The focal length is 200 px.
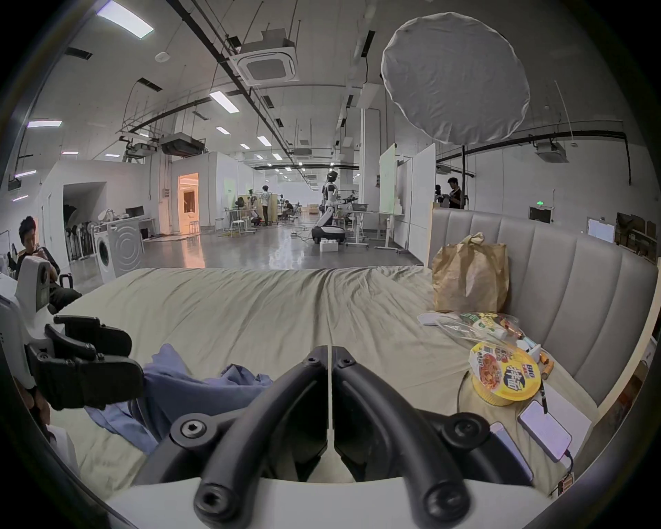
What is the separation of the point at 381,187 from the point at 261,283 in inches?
160.56

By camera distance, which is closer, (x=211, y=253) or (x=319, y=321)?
(x=319, y=321)

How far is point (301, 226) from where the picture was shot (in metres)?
6.30

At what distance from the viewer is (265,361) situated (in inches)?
15.40

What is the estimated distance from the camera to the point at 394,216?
13.630 ft

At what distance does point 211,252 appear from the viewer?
142.90 inches

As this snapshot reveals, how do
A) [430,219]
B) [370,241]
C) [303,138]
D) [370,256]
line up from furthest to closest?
[303,138] → [370,241] → [370,256] → [430,219]

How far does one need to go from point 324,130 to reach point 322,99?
4.956 feet

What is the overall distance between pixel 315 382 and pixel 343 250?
3587 mm

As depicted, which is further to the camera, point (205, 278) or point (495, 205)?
point (495, 205)

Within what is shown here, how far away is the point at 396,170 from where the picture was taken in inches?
133.85

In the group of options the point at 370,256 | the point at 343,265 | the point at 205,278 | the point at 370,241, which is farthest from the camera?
the point at 370,241

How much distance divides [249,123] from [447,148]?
811.3 cm

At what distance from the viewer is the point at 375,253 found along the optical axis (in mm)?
3472

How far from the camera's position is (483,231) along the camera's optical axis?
0.61 meters

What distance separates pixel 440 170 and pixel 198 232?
10140mm

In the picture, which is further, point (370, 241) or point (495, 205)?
point (495, 205)

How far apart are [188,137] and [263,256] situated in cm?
550.6

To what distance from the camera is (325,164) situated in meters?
6.77

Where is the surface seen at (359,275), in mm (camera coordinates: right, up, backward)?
(142, -50, -948)

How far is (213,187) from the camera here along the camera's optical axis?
5759mm

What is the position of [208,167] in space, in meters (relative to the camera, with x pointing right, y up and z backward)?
(-4.360, 3.450, -5.537)

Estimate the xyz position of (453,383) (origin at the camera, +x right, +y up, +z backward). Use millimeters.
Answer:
(261, -251, -312)
